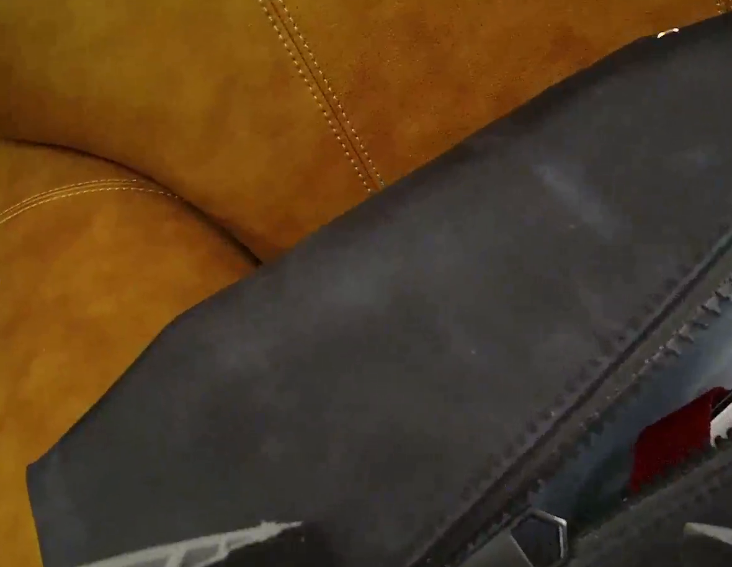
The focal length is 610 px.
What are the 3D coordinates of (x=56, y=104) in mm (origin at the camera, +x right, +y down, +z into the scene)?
(-216, -125, 441)

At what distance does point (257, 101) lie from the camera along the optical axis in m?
0.410

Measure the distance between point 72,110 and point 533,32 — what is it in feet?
1.037

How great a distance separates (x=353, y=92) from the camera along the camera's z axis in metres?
0.406

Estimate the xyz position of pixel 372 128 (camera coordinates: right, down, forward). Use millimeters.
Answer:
(3, -104, 418)

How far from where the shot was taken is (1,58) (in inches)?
16.66

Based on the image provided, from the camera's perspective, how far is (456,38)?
15.48 inches

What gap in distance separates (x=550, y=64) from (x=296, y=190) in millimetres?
193

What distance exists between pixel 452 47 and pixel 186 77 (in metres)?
0.169

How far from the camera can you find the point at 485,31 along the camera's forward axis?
0.392 metres

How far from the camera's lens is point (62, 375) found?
1.159ft

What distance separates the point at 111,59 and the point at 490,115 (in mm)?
247

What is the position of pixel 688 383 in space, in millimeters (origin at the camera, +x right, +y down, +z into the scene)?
(117, 35, 203)

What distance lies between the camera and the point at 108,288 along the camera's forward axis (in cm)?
39.7

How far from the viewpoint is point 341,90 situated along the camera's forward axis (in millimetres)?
406

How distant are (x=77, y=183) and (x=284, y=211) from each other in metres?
0.154

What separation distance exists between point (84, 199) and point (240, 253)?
0.375ft

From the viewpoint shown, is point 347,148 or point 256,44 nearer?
point 256,44

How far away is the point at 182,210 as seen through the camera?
471 millimetres
